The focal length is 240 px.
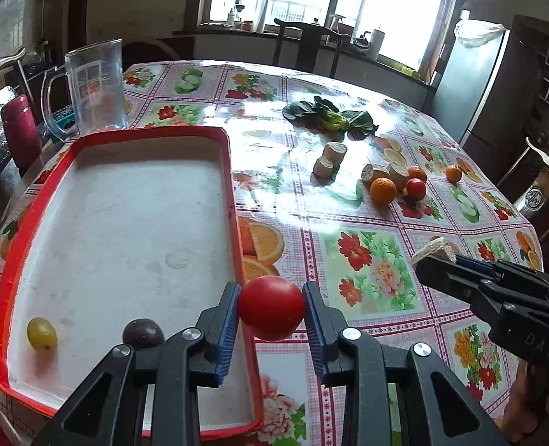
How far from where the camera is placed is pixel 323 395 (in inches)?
5.01

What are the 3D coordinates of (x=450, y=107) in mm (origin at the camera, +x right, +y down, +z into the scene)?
(1221, -800, 1186)

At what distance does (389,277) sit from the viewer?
204 mm

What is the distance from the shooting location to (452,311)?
0.187 metres

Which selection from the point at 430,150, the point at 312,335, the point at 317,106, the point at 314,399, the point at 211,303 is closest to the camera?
the point at 312,335

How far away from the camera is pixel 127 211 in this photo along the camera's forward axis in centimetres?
19.8

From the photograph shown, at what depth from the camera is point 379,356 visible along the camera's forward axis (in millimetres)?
64

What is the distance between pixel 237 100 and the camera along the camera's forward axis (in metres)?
0.383

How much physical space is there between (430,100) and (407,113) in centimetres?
139.6

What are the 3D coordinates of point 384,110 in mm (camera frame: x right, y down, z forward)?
(260, -266, 479)

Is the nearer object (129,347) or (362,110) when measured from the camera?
(129,347)

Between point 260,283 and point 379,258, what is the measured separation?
155 mm

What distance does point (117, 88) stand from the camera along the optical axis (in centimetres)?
22.8

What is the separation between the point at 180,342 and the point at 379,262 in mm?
197

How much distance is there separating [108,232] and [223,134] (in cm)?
16.7

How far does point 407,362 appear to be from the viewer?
2.45 inches

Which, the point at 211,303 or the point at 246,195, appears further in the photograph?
the point at 246,195

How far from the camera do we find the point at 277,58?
47.53 inches

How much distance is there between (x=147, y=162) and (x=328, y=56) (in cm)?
146.3

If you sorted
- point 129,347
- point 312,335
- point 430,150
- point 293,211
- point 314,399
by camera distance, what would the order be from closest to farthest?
1. point 129,347
2. point 312,335
3. point 314,399
4. point 293,211
5. point 430,150

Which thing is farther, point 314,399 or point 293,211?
point 293,211

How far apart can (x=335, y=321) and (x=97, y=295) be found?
0.167 meters

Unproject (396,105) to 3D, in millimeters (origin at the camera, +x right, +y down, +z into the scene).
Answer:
(322, -309, 516)
